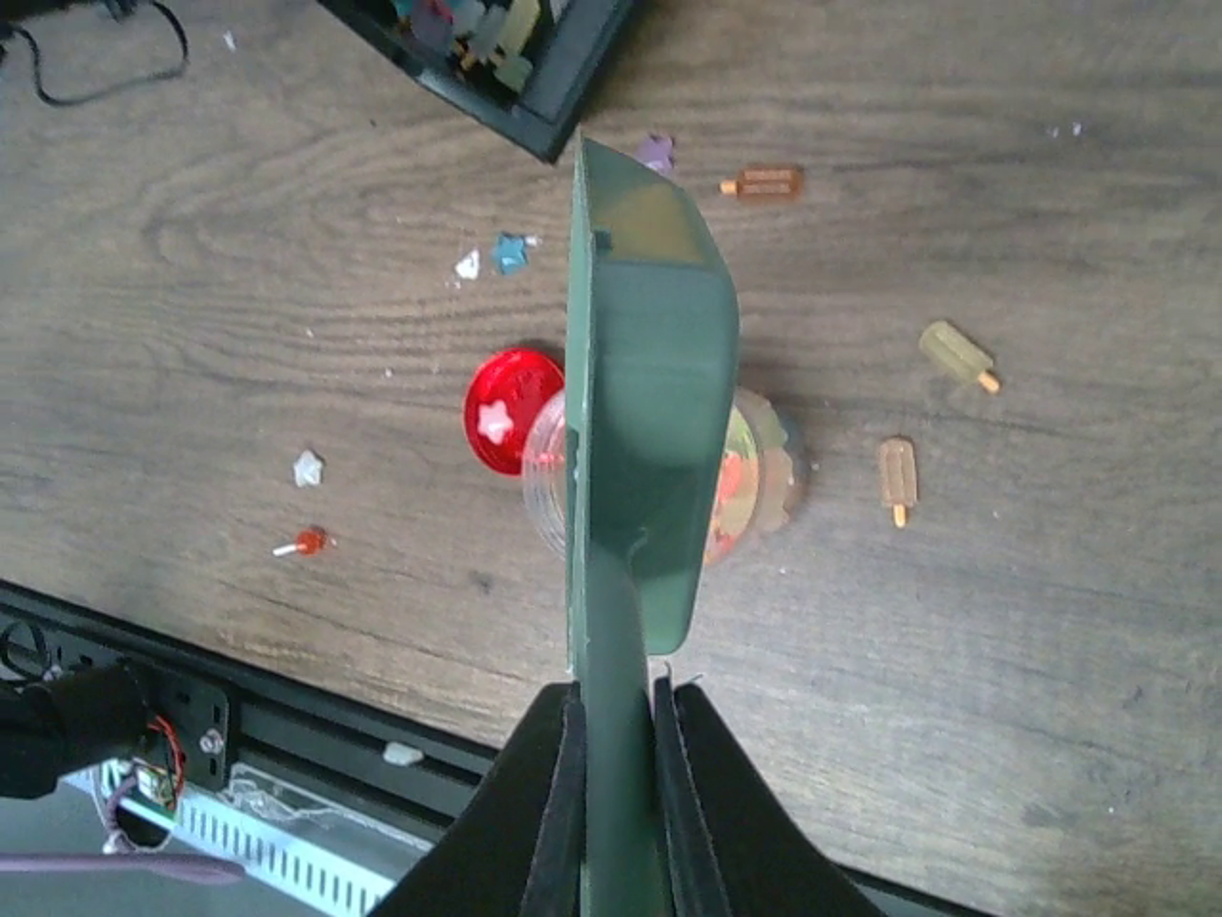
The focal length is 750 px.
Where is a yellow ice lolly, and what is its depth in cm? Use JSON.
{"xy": [944, 342], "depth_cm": 30.3}
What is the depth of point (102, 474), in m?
0.553
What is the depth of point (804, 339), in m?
0.328
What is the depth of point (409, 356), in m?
0.425
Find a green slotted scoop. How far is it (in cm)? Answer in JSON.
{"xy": [652, 348], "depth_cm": 10.4}
